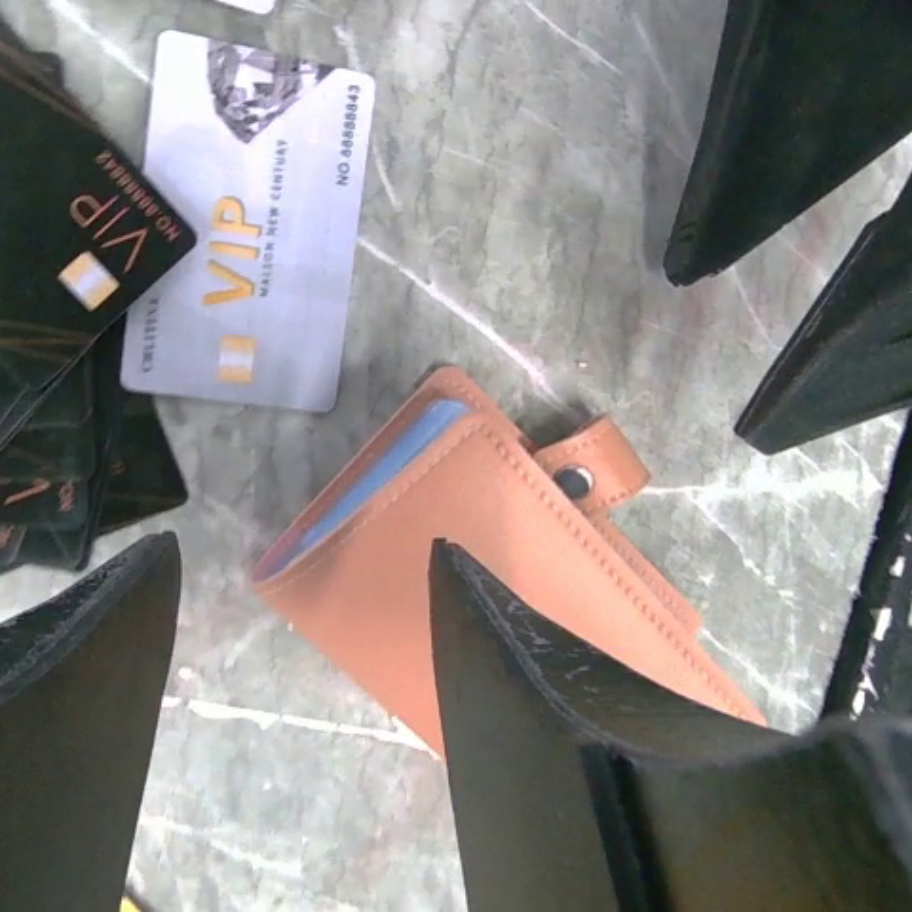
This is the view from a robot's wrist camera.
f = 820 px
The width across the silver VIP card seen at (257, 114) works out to 44 mm.
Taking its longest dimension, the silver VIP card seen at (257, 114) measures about 86 mm.
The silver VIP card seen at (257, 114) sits 200 mm from the camera.
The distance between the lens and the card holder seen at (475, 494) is 178 mm.
